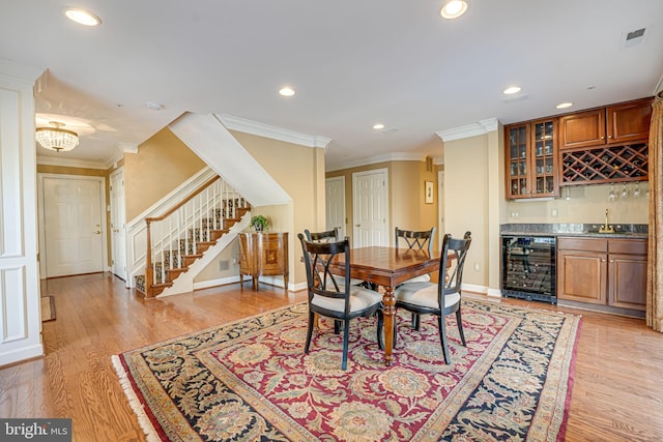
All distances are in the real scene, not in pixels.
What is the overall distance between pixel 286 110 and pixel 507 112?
274 centimetres

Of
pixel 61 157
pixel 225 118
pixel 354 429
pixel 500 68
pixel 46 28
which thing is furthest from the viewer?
pixel 61 157

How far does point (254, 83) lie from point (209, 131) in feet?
4.95

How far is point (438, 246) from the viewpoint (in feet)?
21.0

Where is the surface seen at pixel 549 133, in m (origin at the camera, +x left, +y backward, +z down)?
(-2.89, -3.93, -1.17)

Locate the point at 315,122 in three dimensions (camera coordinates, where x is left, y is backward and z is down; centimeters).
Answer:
(22, -407, -135)

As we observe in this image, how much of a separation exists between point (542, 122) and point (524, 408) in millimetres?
3670

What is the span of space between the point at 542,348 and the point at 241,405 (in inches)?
94.2

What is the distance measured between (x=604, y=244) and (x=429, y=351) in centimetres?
257

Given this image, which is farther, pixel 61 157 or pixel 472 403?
pixel 61 157

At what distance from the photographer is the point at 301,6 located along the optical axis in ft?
5.91

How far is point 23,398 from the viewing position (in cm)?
188

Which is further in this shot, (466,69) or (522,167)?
(522,167)

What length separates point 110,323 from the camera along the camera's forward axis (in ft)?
10.5

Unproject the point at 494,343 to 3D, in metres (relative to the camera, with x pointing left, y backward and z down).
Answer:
(-1.41, -2.58, 1.06)

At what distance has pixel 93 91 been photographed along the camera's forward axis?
2.95 metres

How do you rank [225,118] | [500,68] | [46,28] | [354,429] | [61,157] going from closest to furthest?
[354,429]
[46,28]
[500,68]
[225,118]
[61,157]

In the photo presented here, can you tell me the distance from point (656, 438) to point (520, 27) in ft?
8.24

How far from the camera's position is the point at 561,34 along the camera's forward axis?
2.13m

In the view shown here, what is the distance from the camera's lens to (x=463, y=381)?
200 cm

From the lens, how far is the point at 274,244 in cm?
452

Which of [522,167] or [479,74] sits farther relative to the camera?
[522,167]

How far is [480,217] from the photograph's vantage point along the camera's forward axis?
168 inches
